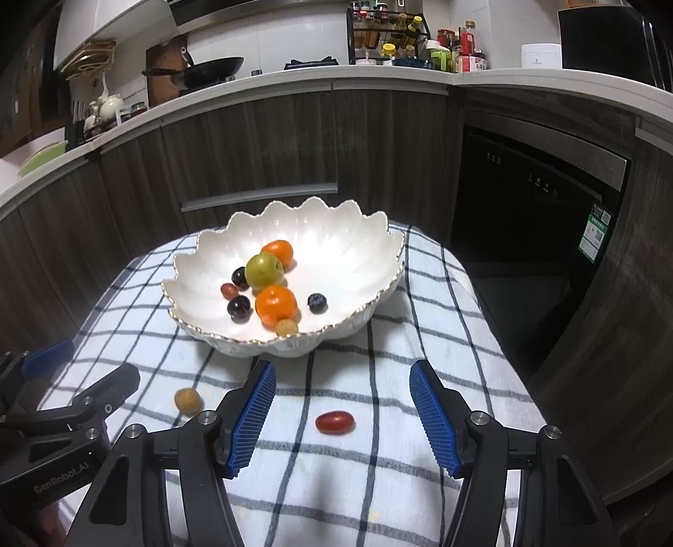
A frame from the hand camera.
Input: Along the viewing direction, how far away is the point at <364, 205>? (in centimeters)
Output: 90.6cm
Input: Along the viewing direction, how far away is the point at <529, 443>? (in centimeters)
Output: 5.7cm
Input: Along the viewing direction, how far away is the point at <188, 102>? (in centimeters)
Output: 63.9cm
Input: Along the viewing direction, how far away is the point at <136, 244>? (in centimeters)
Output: 95.8cm
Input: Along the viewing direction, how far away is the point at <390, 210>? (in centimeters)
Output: 91.6cm
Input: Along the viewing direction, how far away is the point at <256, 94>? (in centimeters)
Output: 67.1cm
